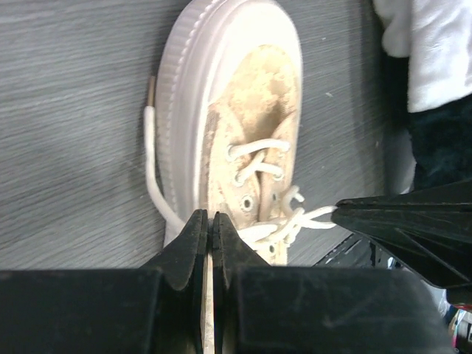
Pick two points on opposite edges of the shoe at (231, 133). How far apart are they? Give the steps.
Real size ≈ 10.1 cm
Endpoints: (146, 151), (299, 119)
Size in the image = √((299 − 146)² + (151 − 119)²) = 156 px
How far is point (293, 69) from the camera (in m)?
0.191
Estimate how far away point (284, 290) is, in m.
0.032
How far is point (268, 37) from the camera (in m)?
0.170
